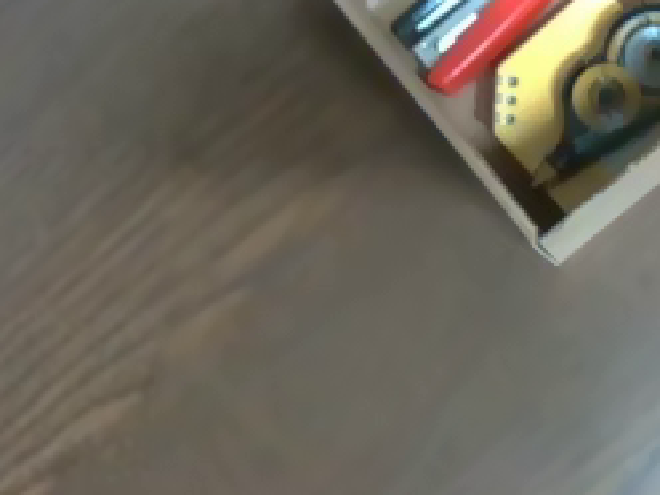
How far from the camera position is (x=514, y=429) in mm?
375

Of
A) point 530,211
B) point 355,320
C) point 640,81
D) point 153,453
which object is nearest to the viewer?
point 640,81

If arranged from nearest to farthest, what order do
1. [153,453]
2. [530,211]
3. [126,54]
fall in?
[530,211]
[153,453]
[126,54]

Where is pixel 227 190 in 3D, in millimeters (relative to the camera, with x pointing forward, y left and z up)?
(433, 46, 27)

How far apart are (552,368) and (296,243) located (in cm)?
13.3

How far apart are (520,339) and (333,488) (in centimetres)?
11.0

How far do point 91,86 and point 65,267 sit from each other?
0.298 ft

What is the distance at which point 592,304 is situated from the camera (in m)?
0.37

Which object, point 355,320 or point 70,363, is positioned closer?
point 355,320

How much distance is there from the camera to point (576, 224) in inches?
11.01

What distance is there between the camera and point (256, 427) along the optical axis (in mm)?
416

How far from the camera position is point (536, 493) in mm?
369

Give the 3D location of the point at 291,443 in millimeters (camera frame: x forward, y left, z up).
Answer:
(409, 16, -91)

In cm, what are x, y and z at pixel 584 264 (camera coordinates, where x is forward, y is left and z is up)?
(37.3, -11.3, -0.8)

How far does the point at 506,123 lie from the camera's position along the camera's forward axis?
373mm

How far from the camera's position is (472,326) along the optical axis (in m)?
0.39

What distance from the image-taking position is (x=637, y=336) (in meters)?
0.36

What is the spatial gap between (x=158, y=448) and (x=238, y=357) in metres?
0.06

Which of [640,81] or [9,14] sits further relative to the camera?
[9,14]

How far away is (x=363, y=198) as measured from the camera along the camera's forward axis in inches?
16.14

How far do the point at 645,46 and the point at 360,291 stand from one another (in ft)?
0.55

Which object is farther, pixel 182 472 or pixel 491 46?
pixel 182 472

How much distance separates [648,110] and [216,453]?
0.25 meters
